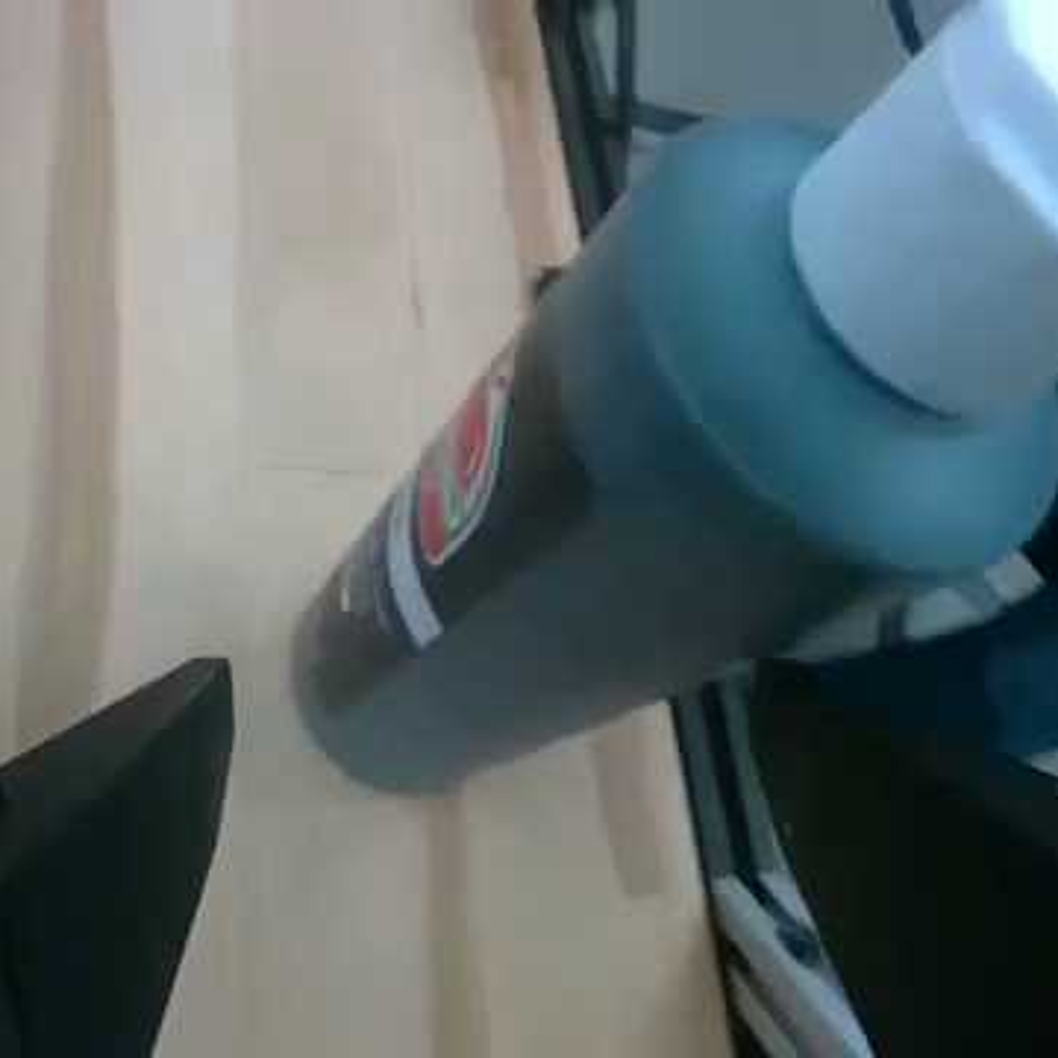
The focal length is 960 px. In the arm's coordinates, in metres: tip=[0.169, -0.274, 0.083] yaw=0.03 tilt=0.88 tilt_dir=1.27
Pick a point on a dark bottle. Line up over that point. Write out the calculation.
Dark bottle: pixel (659, 504)
Spot straight below the gripper: (312, 835)
Error right in the image ≈ -0.001 m
Error up in the image ≈ 0.009 m
Image right, in the arm's axes = (cos(yaw), sin(yaw)) = (cos(0.03), sin(0.03)) = (1.000, 0.030)
Image up, in the arm's axes = (-sin(yaw), cos(yaw)) = (-0.030, 1.000)
Move = error right × image right + error up × image up = -0.001 × (1.000, 0.030) + 0.009 × (-0.030, 1.000) = (-0.001, 0.009) m
New position = tip + move = (0.169, -0.274) + (-0.001, 0.009) = (0.168, -0.265) m
Length of the move = √((-0.001)² + 0.009²) = 0.009 m
Lined up before the move (within 0.02 m)? 0.009 < 0.02, so yes
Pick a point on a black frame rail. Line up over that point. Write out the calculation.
Black frame rail: pixel (747, 880)
Spot straight below the gripper: (312, 835)
Error right in the image ≈ 0.102 m
Error up in the image ≈ -0.005 m
Image right, in the arm's axes = (cos(yaw), sin(yaw)) = (cos(0.03), sin(0.03)) = (1.000, 0.030)
Image up, in the arm's axes = (-sin(yaw), cos(yaw)) = (-0.030, 1.000)
Move = error right × image right + error up × image up = 0.102 × (1.000, 0.030) + (-0.005) × (-0.030, 1.000) = (0.102, -0.002) m
New position = tip + move = (0.169, -0.274) + (0.102, -0.002) = (0.271, -0.276) m
Length of the move = √(0.102² + (-0.002)²) = 0.102 m
Lined up before the move (within 0.02 m)? 0.102 ≥ 0.02, so no
